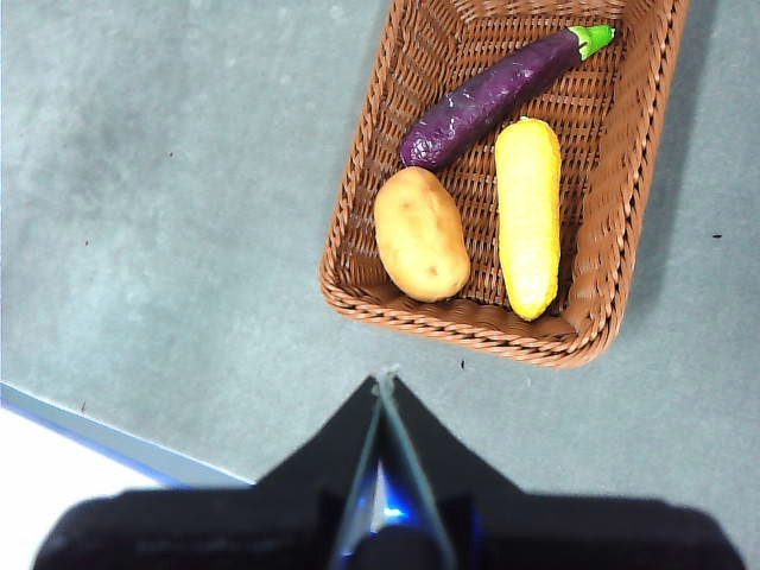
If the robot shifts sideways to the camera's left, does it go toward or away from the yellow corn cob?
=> Away from
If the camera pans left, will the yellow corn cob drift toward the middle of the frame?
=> No
